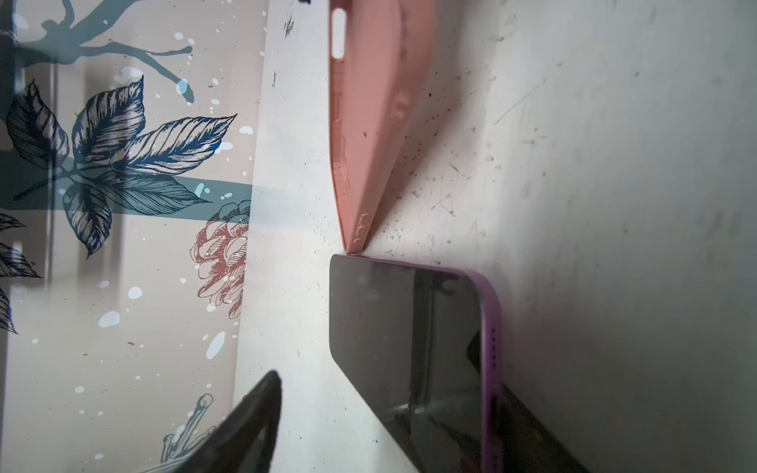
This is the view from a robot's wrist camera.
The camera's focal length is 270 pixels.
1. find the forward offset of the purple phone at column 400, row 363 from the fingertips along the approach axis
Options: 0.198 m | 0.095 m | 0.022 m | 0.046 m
0.022 m
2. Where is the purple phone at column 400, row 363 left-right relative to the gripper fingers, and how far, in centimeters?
1.2 cm right
